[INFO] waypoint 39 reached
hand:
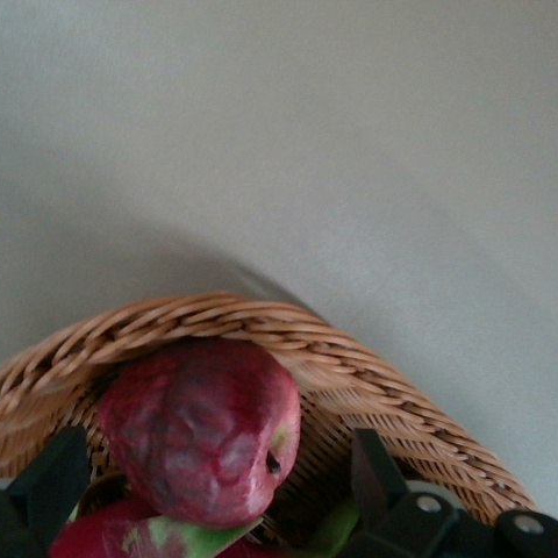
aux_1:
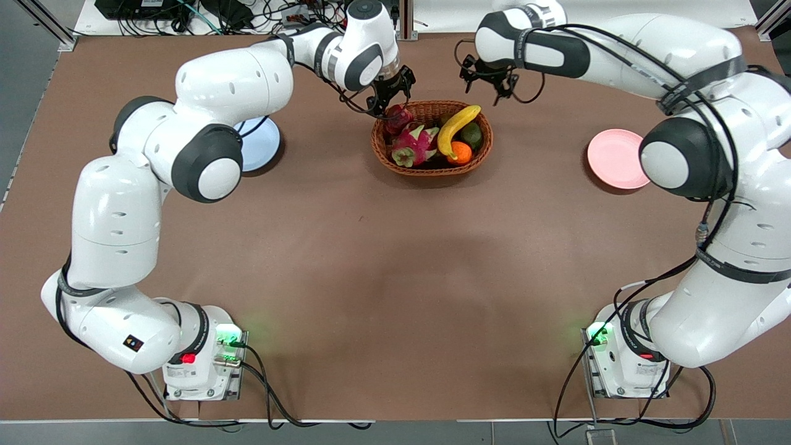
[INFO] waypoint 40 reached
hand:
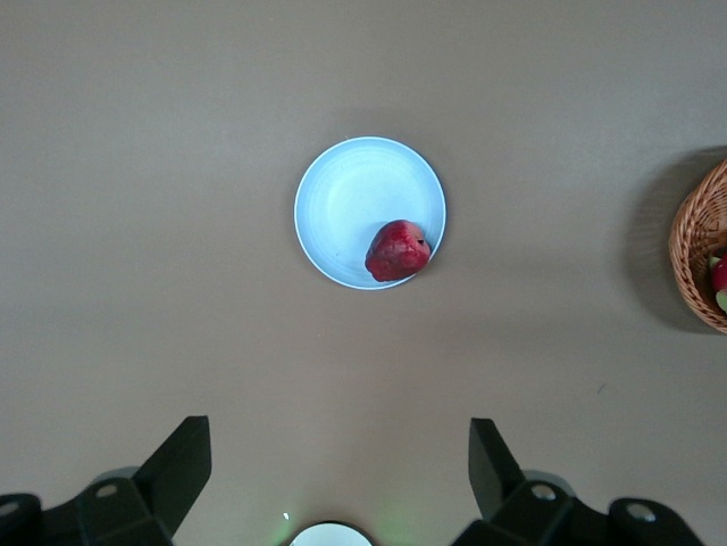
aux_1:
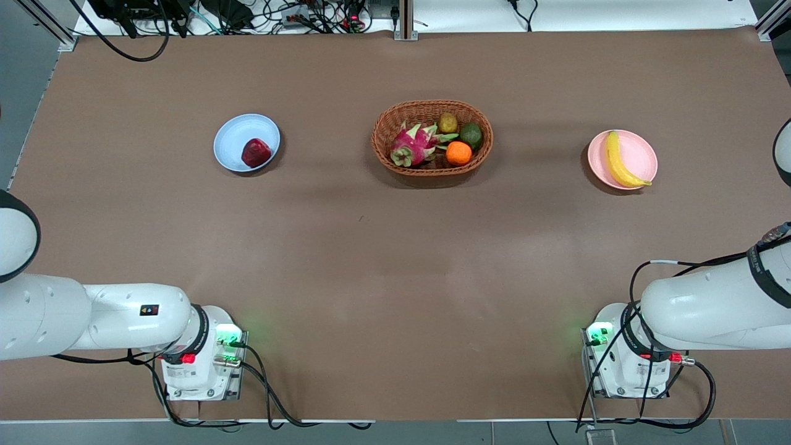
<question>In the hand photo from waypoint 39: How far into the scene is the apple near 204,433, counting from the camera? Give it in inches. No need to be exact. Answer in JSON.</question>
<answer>{"result_in": 6}</answer>
